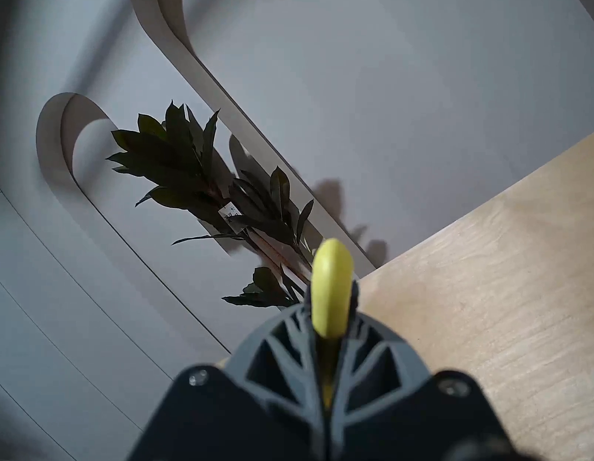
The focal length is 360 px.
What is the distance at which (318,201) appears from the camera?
1.747 meters

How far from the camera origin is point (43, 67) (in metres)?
1.784

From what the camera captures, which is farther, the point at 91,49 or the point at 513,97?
the point at 91,49

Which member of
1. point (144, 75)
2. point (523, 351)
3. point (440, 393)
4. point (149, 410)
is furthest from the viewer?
point (149, 410)

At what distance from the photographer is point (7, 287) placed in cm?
208.5

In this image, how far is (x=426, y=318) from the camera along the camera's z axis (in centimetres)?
32.9

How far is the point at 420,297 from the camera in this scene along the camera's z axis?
367 mm

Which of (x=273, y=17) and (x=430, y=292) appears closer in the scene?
(x=430, y=292)

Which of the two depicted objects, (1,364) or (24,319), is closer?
(1,364)

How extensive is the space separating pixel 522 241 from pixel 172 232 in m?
2.116

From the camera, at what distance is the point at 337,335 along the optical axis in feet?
0.342

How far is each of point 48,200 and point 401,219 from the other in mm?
2138

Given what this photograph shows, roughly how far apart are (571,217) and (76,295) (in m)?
2.750

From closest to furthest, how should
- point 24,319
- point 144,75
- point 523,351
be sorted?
point 523,351 < point 144,75 < point 24,319

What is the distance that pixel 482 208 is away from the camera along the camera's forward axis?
41.5 centimetres

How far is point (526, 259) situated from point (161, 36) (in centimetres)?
176.7

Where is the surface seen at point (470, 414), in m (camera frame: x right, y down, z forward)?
(0.033, 0.036, 0.066)

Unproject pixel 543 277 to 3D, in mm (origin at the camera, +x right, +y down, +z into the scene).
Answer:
(182, 37, 246)

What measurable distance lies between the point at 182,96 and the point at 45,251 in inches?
63.62

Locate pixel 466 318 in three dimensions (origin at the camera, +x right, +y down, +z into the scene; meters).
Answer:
(0.137, 0.073, 0.282)

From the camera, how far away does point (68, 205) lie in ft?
7.304

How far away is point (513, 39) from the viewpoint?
3.440 feet

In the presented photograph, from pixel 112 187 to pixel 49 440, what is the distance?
4.917ft
